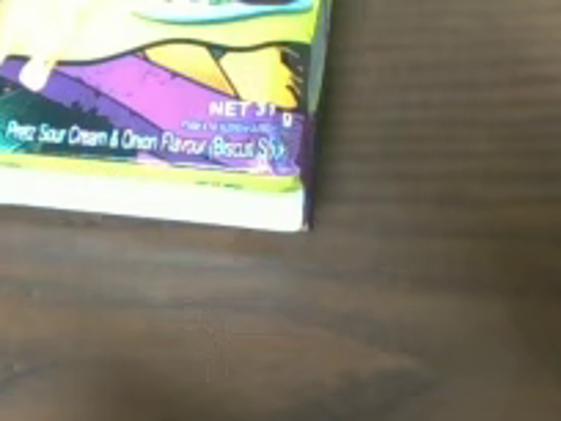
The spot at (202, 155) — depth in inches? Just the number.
7.1
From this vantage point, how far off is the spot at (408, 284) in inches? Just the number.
7.7
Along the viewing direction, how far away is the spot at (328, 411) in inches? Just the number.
7.2
